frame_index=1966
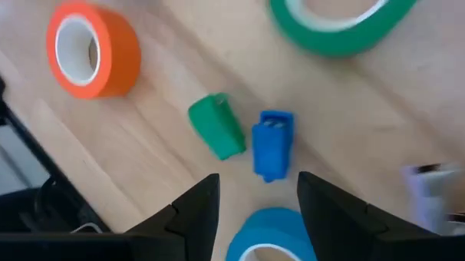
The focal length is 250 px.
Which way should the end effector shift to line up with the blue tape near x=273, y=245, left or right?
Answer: right
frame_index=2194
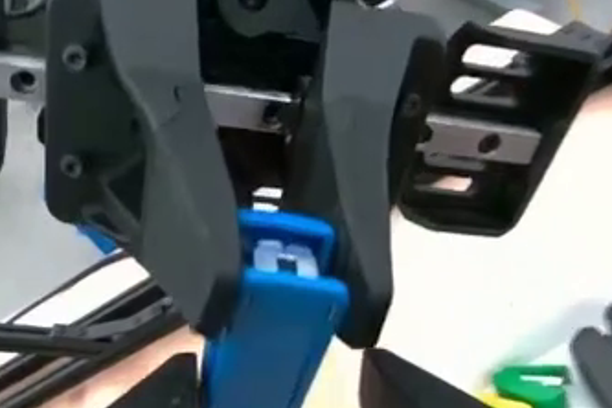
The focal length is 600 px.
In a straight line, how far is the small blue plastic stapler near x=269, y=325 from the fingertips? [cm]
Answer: 2.2 centimetres
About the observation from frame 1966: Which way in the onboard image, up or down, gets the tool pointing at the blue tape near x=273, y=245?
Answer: down
